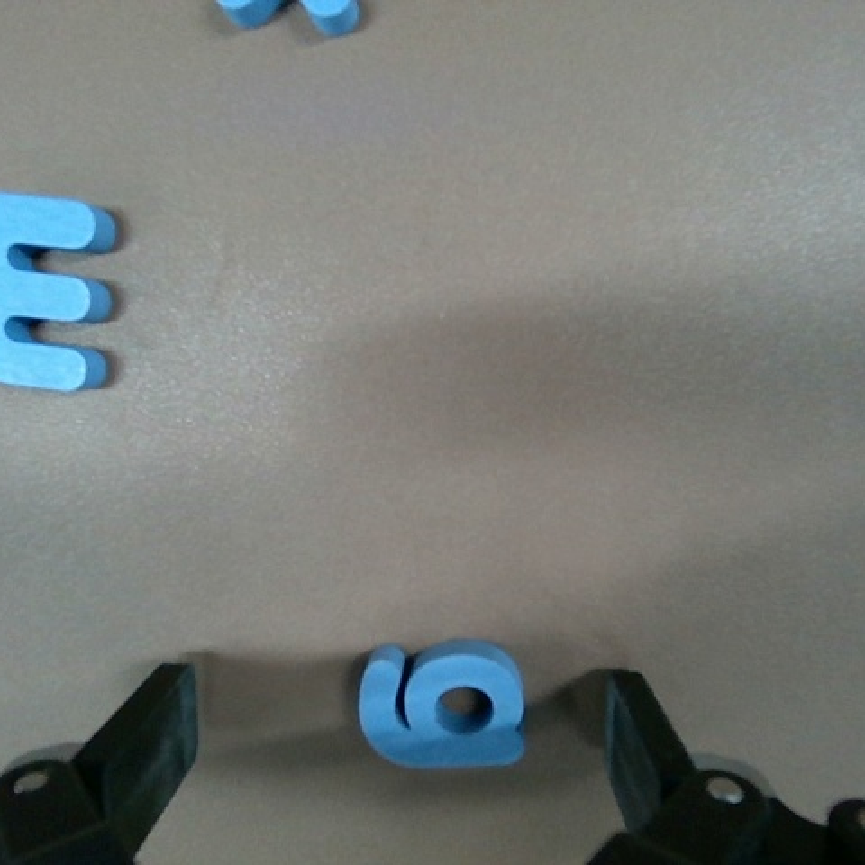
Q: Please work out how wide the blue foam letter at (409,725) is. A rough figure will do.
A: Approx. 3 cm
